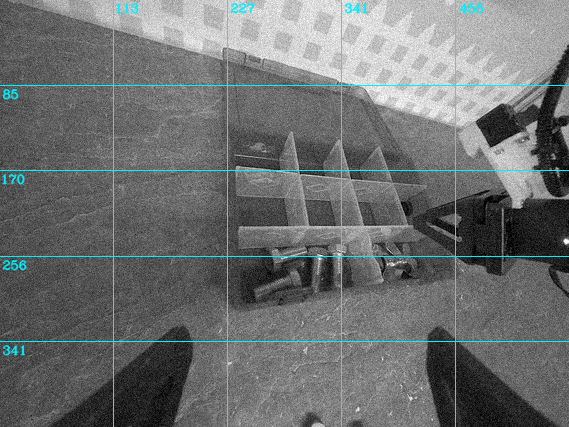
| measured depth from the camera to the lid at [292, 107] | 41.7 cm |
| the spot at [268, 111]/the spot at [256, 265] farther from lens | The spot at [268, 111] |
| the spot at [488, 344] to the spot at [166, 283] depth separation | 8.6 cm |
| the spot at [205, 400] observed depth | 21.6 cm |
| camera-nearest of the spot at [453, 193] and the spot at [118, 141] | The spot at [118, 141] |
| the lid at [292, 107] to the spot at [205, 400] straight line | 39.1 cm |
